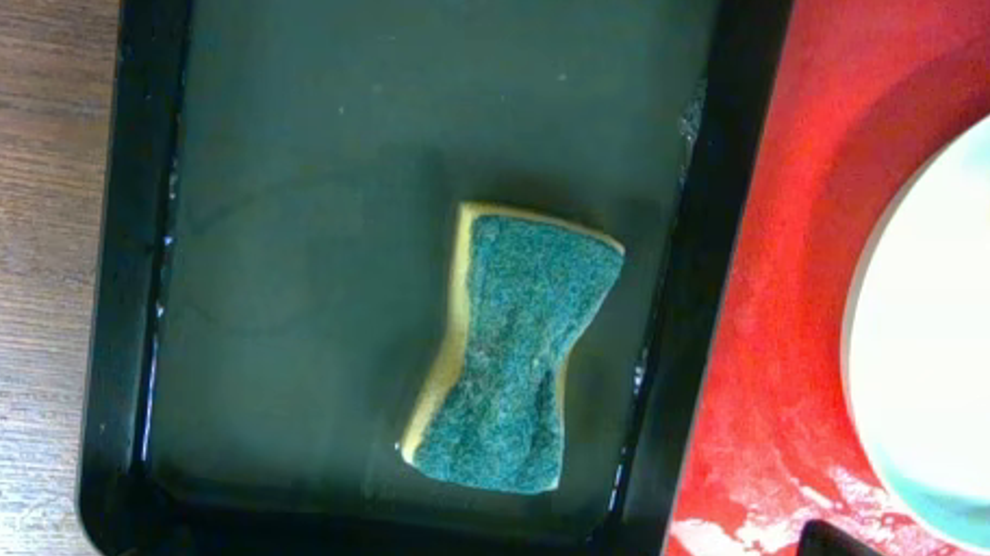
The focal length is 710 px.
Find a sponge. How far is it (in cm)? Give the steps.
Location: (511, 357)
Opposite edges: (477, 488), (546, 216)
Apparent size = √((546 − 477)² + (488 − 216)²) = 281 px
Real size ≈ 9.4 cm
Depth = focal length × real size / apparent size = 710 × 9.4 / 281 = 23.8 cm
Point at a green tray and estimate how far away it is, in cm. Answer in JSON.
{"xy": [413, 118], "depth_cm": 24.0}
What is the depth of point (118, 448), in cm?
22.8
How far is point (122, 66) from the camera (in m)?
0.190
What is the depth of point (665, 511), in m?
0.243
